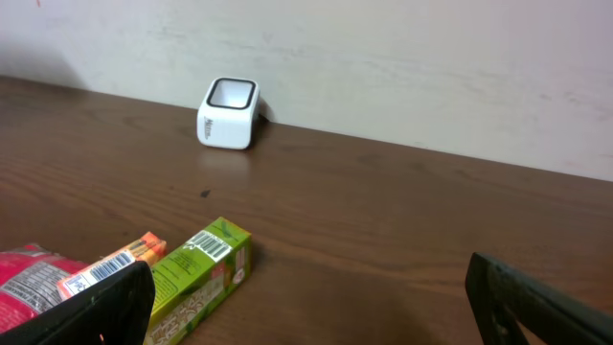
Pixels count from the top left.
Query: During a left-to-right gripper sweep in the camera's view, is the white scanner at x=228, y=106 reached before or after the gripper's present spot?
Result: before
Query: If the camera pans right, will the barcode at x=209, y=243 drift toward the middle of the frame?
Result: no
